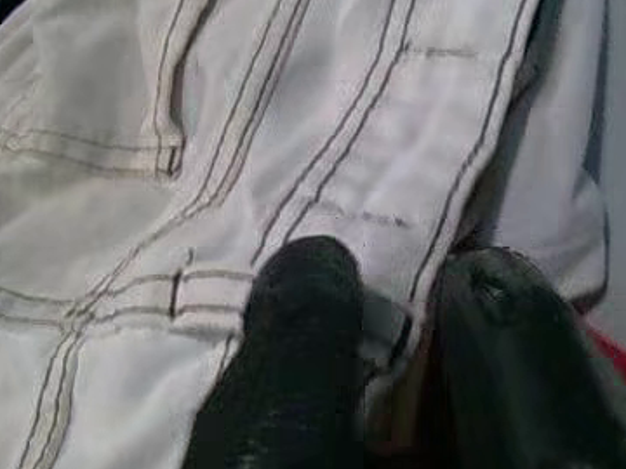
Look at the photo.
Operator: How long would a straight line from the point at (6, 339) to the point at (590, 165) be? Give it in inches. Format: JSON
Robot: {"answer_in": 5.5}
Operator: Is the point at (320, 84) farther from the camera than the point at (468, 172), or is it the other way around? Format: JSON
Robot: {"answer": "point at (320, 84)"}
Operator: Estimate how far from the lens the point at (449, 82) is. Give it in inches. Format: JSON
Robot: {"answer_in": 5.4}
